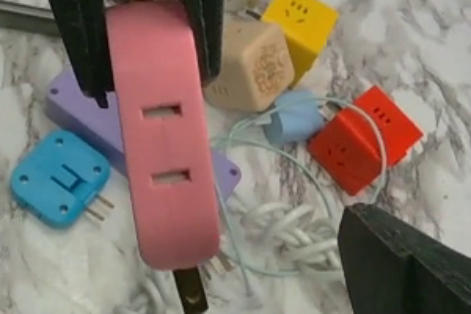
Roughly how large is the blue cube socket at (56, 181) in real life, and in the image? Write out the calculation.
Physical size ≈ 6.4 cm
Edge pixels: (32, 211), (86, 144)
Size in pixels = √((86 − 32)² + (211 − 144)²) = 86 px
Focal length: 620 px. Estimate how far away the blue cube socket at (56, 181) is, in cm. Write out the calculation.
Depth = focal length × physical size / size in pixels = 620 × 6.4 / 86 = 46.1 cm
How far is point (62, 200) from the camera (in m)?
0.442
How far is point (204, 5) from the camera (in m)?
0.119
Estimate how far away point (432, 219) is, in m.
0.542
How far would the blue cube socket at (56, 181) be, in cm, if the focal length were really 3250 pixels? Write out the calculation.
Depth = focal length × physical size / size in pixels = 3250 × 6.4 / 86 = 241.9 cm
